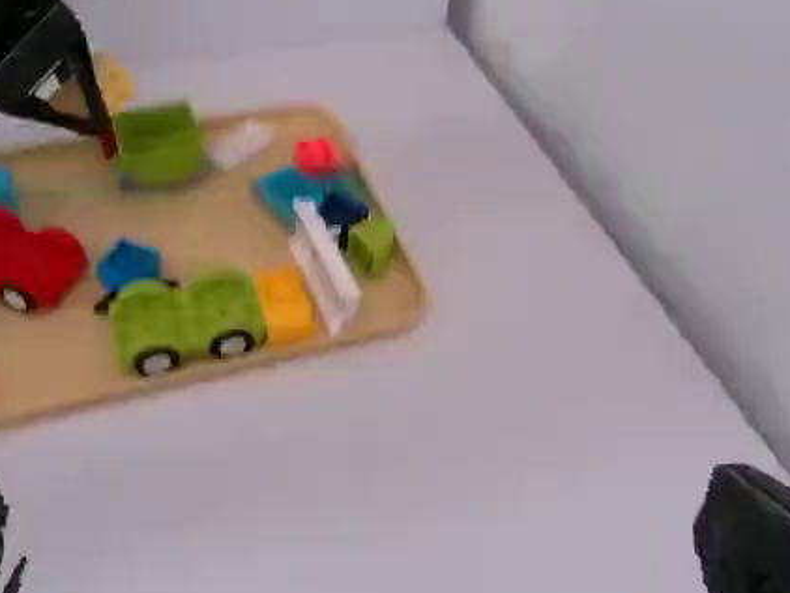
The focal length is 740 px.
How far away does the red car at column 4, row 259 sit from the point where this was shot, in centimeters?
49.4 cm
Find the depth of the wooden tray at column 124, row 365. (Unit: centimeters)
45.5 cm
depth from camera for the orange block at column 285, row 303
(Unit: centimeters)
49.4 cm
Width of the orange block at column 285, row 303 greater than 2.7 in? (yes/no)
no
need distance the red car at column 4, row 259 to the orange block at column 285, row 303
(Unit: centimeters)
19.2 cm
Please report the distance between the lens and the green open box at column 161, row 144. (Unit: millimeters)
582 mm
